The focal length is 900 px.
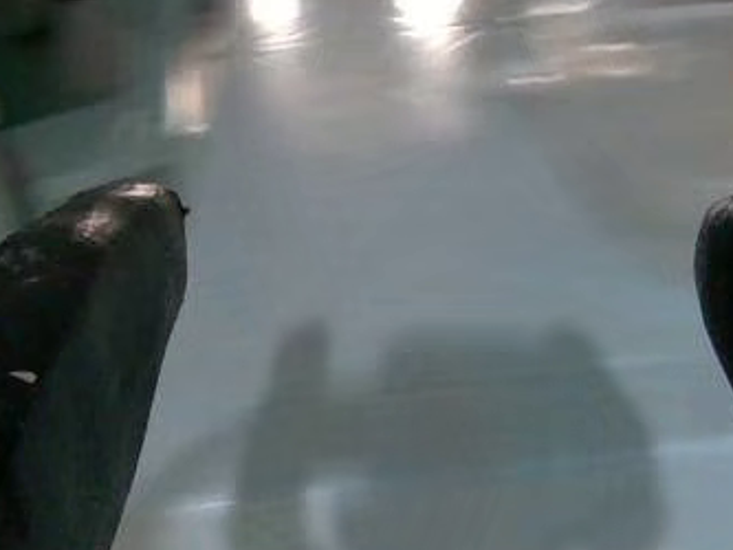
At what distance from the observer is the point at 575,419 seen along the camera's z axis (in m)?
0.236

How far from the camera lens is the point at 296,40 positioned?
0.513m

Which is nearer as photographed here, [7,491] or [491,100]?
[7,491]

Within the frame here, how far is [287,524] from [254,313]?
0.081m

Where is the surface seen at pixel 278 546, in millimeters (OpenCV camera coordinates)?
(-21, 64, 220)

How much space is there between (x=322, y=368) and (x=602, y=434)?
0.080 meters

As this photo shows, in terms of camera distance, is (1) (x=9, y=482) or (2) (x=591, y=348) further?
(2) (x=591, y=348)

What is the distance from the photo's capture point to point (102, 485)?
0.079m

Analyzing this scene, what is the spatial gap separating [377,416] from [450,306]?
0.047m

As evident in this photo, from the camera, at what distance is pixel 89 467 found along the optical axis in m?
0.075

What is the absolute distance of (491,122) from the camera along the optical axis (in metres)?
0.375

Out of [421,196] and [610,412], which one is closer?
[610,412]

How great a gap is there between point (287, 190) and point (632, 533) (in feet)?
0.636

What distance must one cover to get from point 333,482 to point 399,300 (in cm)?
7.0

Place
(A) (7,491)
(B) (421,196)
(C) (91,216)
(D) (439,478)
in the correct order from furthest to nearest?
1. (B) (421,196)
2. (D) (439,478)
3. (C) (91,216)
4. (A) (7,491)

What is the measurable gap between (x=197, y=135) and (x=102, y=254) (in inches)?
13.74

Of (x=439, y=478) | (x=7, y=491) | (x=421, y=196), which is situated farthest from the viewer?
(x=421, y=196)

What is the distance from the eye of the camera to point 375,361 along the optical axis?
261 millimetres

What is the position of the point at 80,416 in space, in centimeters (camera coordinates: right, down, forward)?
(-2.2, 1.1, 7.2)

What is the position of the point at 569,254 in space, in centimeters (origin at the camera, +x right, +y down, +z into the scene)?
(6.5, -0.7, 28.6)

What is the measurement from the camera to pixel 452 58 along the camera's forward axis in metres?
0.443

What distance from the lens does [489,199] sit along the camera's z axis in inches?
12.70

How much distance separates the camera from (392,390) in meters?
0.252
